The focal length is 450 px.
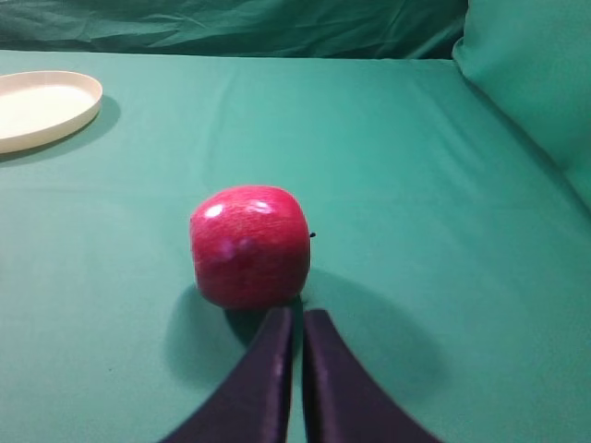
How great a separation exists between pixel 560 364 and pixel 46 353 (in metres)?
0.29

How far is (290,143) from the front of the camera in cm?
46.7

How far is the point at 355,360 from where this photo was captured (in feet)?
0.30

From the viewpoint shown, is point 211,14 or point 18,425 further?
point 211,14

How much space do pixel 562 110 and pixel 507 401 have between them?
0.28 metres

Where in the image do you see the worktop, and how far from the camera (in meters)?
[389,167], 0.430 meters

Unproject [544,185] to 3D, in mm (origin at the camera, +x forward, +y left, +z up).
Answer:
(406, -221, 26)

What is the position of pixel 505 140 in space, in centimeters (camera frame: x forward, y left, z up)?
(47.1, -21.6, 7.5)

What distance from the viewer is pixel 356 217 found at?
1.209 feet

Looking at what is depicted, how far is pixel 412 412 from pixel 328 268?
112 millimetres

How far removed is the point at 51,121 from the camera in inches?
19.52

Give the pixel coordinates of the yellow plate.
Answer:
(55, 115)

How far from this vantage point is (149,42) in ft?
2.33

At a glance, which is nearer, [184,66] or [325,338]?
[325,338]

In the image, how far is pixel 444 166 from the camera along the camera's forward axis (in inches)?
16.99

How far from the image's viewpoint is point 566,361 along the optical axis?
0.26 metres

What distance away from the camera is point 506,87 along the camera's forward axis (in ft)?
1.64

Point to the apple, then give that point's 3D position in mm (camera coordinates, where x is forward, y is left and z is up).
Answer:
(248, 245), at (242, 24, -17)

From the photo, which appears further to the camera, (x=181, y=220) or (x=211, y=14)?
(x=211, y=14)

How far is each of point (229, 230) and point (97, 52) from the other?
59.9 cm
